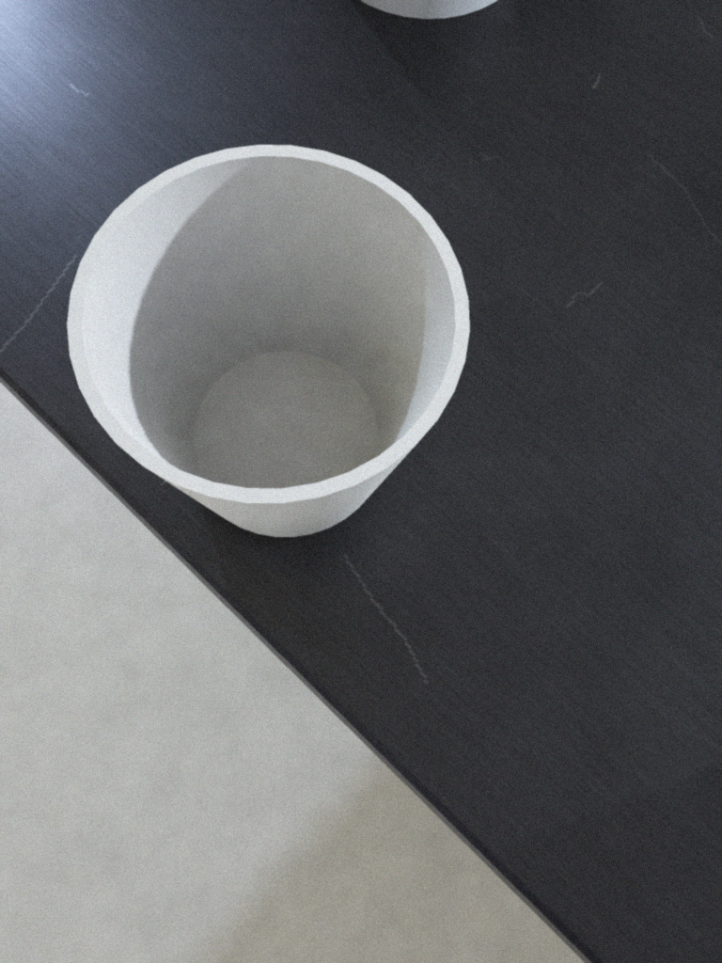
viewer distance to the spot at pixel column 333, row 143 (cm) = 28.8
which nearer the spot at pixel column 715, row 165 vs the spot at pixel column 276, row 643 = spot at pixel column 276, row 643
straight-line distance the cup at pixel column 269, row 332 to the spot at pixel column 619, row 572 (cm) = 12.0
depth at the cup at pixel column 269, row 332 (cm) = 25.2
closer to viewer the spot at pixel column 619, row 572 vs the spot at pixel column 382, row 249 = spot at pixel column 382, row 249
